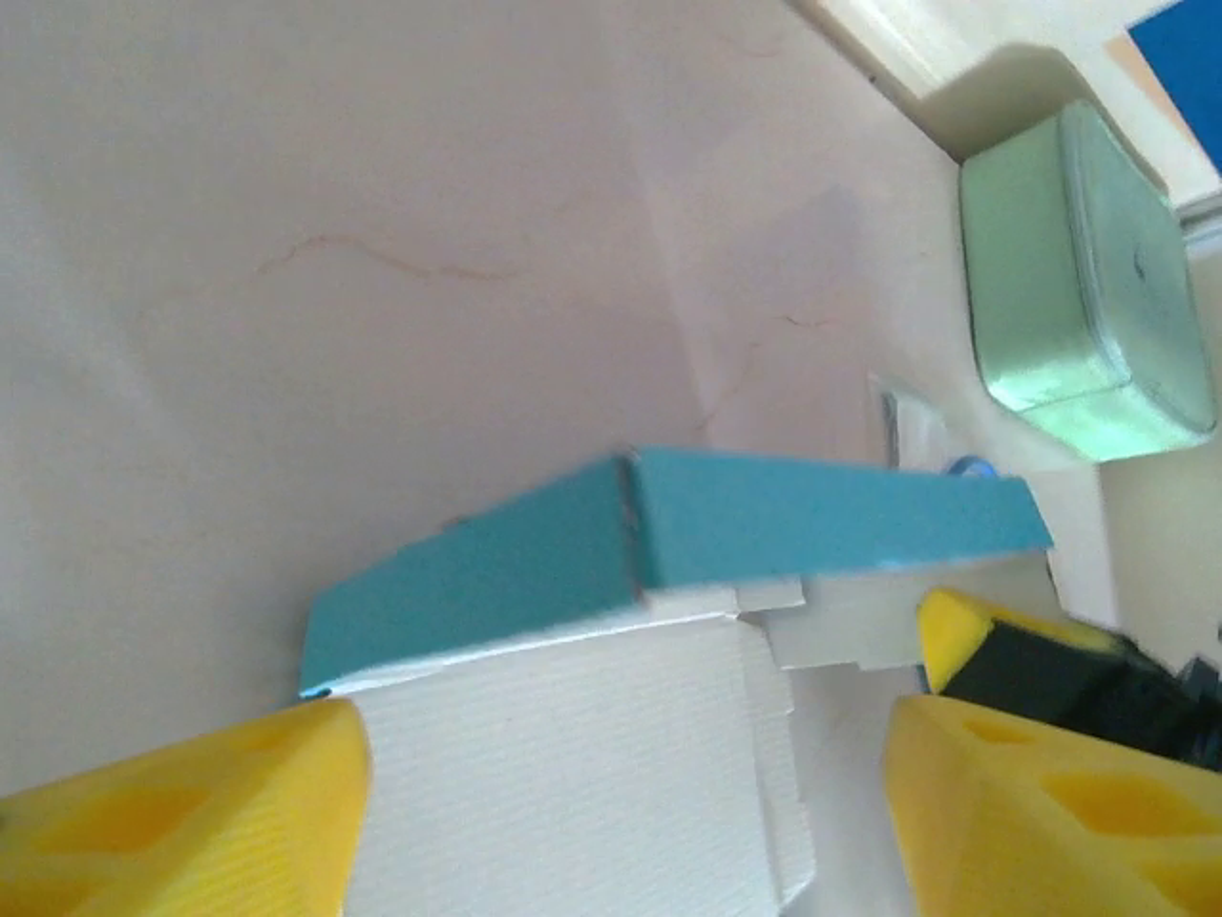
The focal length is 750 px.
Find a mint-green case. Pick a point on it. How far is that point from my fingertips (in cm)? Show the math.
Where the fingertips would meet: pixel (624, 737), depth ≈ 9.4 cm
Mint-green case: pixel (1083, 310), depth ≈ 50.9 cm
Ahead = object depth - fingertip depth = 50.9 - 9.4 = 41.5 cm
Right of the fingertips ≈ 32.1 cm
Down from the fingertips ≈ -13.5 cm
Straight-line distance = sqrt(ahead^2 + right^2 + down^2) = sqrt(41.5^2 + 32.1^2 + (-13.5)^2) = 54.2 cm
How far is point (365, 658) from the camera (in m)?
0.18
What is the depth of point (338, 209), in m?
0.26
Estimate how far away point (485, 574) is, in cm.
14.9
